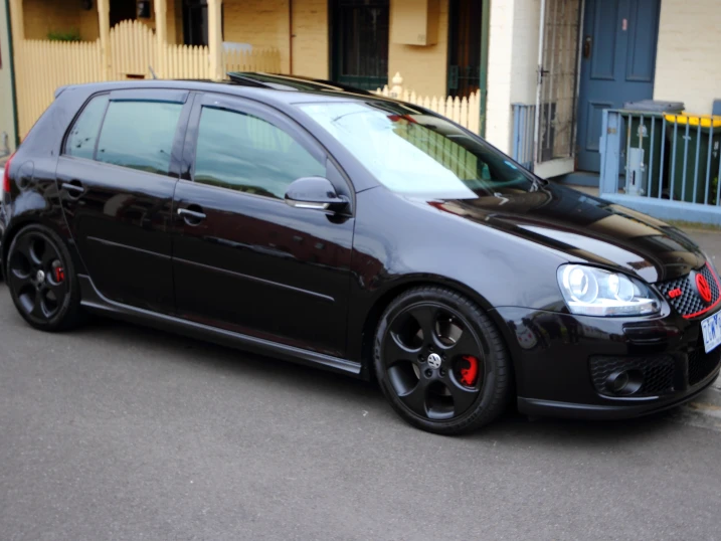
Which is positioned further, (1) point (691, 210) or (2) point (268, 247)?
(1) point (691, 210)

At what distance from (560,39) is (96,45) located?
7.16m

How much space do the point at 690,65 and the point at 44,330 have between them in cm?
743

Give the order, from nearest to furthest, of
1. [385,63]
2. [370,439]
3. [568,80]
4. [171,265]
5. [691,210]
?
[370,439] < [171,265] < [691,210] < [568,80] < [385,63]

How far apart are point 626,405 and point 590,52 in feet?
25.7

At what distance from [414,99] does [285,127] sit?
5971 mm

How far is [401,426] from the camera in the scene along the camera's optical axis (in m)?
4.58

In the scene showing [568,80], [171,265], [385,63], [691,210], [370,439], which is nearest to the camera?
[370,439]

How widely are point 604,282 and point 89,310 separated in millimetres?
3235

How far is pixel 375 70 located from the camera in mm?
13194

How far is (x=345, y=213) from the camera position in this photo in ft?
15.2

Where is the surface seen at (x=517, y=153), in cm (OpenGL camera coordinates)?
(177, 132, -1039)

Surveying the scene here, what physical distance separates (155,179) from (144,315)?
2.68 ft

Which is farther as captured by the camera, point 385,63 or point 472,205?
point 385,63

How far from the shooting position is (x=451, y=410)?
4.44 metres

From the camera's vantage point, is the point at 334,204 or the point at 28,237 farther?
the point at 28,237

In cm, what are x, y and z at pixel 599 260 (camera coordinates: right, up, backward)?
(109, 4, -420)

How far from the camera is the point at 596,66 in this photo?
1110 cm

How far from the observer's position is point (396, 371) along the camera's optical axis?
4542 mm

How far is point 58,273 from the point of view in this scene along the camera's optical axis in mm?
5857

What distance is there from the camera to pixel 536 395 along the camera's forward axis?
419 cm

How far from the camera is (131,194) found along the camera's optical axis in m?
5.35

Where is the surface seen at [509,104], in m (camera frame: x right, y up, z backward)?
(1.66, 1.85, -10.24)
